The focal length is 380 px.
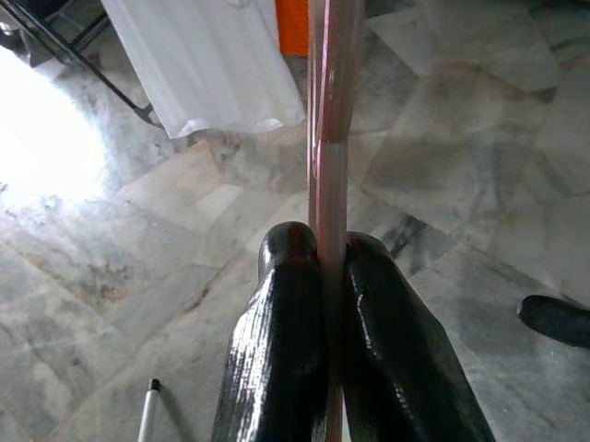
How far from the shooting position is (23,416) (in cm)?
89.9

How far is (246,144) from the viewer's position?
3.501 ft

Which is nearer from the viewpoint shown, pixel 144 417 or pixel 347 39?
pixel 347 39

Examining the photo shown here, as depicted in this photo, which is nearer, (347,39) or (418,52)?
(347,39)

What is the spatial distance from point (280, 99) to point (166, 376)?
72.4 centimetres

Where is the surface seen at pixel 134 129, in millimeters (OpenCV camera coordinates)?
(-554, -306, 1260)

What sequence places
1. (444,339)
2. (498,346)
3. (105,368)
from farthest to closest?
(105,368) > (498,346) > (444,339)

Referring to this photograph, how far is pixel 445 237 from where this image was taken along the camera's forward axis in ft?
2.59

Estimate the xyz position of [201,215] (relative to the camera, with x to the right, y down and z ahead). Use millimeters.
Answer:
(-259, -13, 1001)

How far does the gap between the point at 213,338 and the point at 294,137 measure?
21.82 inches

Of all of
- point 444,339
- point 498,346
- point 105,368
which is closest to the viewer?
point 444,339

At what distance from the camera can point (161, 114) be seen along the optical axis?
3.397 ft

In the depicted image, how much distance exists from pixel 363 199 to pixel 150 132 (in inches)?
29.96

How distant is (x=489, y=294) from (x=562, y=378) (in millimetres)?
170

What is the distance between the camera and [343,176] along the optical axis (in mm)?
78

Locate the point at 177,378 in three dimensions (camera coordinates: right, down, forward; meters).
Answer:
(-0.265, 0.349, 0.817)

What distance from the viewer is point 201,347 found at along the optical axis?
2.735ft

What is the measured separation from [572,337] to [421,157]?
18.46 inches

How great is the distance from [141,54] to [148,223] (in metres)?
0.44

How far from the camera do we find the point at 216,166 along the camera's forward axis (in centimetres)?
106.5

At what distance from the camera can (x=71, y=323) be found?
976 mm

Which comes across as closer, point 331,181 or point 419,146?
point 331,181

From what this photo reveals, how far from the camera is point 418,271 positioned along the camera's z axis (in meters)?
0.77
